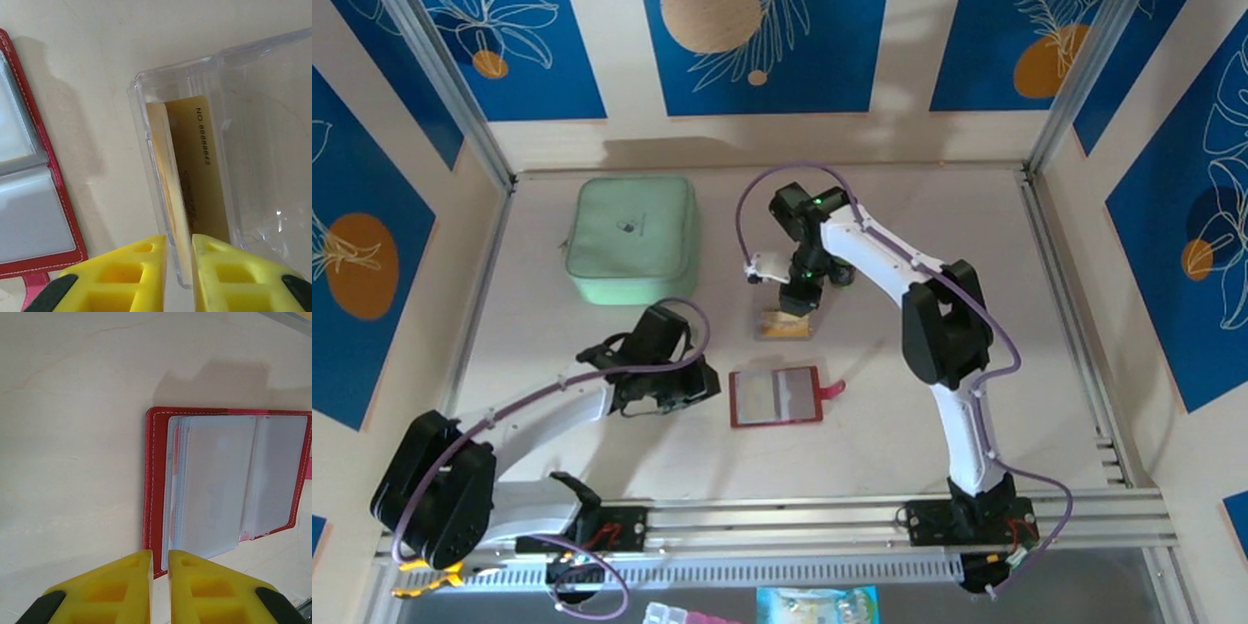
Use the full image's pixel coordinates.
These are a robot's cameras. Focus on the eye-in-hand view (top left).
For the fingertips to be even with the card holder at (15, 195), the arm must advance 0.070 metres.
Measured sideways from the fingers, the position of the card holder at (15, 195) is 0.110 metres left.
